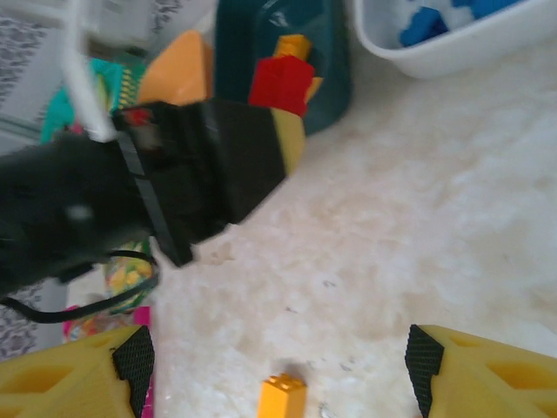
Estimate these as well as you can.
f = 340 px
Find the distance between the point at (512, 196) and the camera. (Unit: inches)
about 9.8 inches
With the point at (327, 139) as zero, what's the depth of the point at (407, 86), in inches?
about -1.9 inches
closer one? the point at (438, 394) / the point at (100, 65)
the point at (438, 394)
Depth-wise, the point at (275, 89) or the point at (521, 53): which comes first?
the point at (275, 89)
